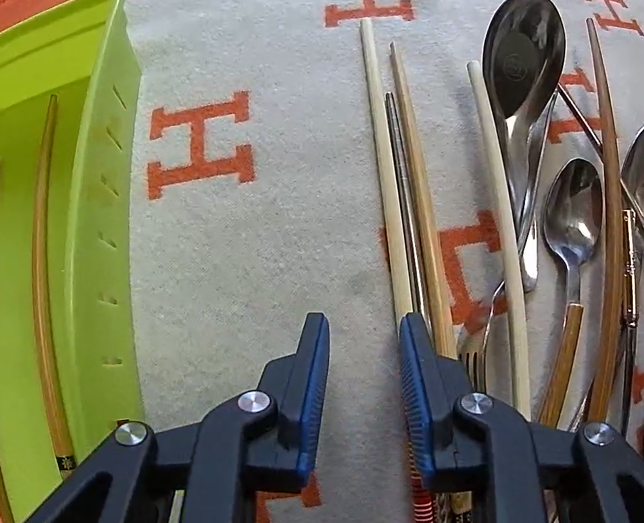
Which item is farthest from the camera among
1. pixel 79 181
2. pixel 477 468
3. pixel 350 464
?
pixel 350 464

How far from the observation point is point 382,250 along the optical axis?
145 millimetres

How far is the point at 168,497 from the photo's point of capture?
72mm

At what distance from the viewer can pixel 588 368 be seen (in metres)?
0.13

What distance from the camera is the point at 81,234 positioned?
4.13 inches

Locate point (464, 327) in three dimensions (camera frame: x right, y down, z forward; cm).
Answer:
(5.0, 2.4, 13.7)

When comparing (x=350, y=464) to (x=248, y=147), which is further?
(x=248, y=147)

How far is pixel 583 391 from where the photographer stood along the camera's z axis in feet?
0.42

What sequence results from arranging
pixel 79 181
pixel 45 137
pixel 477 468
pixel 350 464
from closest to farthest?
pixel 477 468
pixel 79 181
pixel 350 464
pixel 45 137

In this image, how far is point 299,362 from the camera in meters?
0.10

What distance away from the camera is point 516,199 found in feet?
0.47

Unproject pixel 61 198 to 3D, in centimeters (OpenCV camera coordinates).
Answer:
(-11.7, -2.5, 15.2)

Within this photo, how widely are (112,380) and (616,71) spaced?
281mm

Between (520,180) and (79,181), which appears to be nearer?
(79,181)

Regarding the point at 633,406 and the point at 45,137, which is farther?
the point at 45,137

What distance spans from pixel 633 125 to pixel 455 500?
199 millimetres

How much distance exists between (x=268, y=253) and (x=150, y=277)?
0.05 m

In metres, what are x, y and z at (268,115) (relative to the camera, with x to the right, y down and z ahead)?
(-0.023, -0.060, 0.161)

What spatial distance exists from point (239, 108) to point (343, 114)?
0.147 feet

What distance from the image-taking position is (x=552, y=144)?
155 millimetres

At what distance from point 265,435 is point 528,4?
178 millimetres

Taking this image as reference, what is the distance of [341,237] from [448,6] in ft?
0.47

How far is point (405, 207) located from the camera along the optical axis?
14.7 cm
